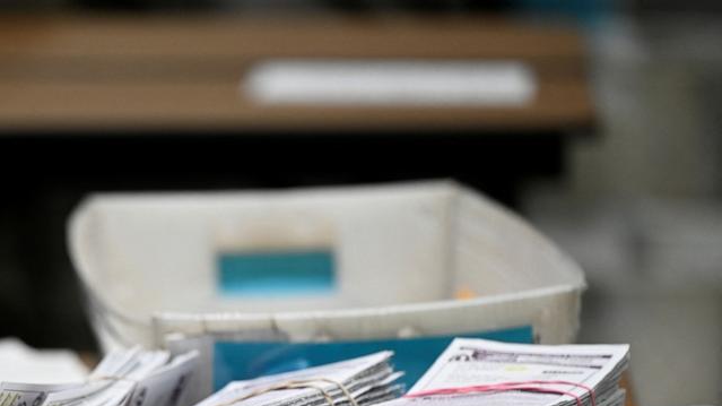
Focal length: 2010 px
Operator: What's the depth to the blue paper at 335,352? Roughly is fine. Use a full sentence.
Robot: From where the picture was taken, the blue paper at 335,352 is about 124 cm away.
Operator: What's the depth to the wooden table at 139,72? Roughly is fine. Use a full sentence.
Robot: From where the picture was taken, the wooden table at 139,72 is about 246 cm away.
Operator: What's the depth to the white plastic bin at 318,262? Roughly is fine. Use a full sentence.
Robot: From where the picture was taken, the white plastic bin at 318,262 is about 157 cm away.
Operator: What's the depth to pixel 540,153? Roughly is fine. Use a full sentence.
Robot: From where the picture was taken, pixel 540,153 is about 227 cm away.
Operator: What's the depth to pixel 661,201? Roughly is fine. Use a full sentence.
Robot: From where the picture was taken, pixel 661,201 is about 319 cm away.
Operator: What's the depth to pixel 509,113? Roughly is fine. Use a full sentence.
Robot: From where the picture was taken, pixel 509,113 is about 223 cm away.
